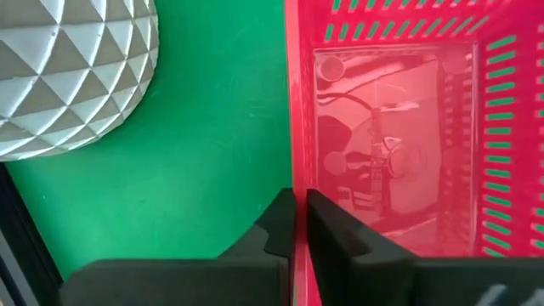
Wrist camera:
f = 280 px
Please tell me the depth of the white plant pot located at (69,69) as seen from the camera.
Maybe 9.2 cm.
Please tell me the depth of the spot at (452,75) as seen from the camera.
Maybe 14.2 cm.
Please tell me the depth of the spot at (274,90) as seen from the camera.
Maybe 14.4 cm.
